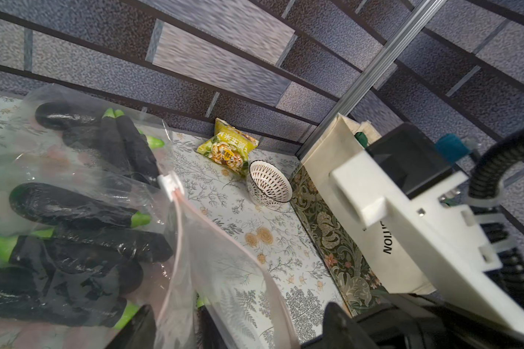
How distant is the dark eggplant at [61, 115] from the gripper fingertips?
Straight-line range from the fingertips to the dark eggplant at [61, 115]: 17 inches.
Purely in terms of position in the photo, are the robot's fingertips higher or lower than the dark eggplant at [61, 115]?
The robot's fingertips are lower in the photo.
